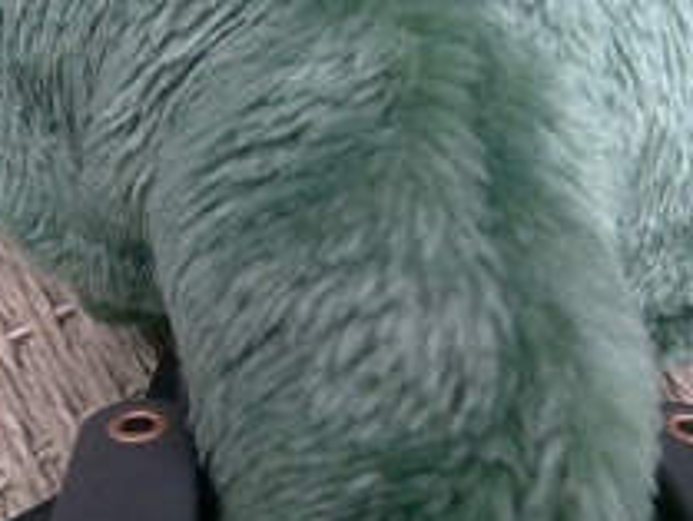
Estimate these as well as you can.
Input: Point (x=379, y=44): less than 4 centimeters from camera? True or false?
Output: False.
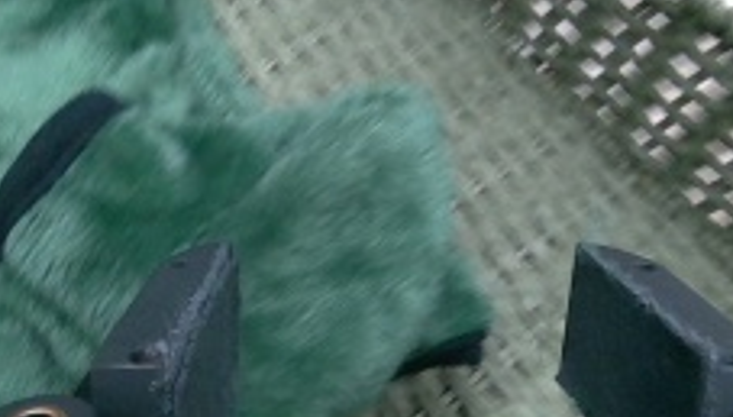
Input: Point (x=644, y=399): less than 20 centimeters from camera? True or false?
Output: True.
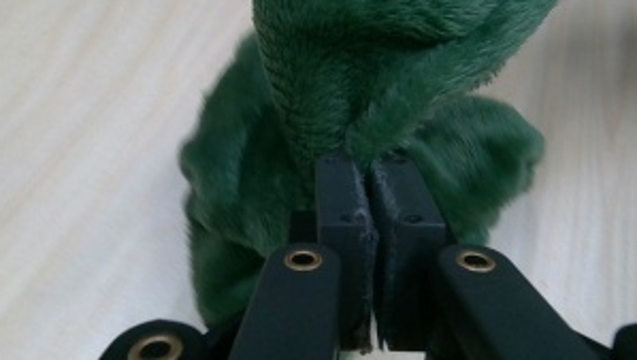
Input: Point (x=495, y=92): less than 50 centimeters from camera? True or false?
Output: True.
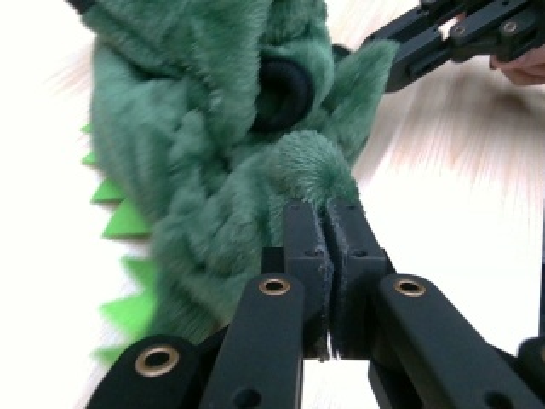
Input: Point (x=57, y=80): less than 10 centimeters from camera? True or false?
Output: False.
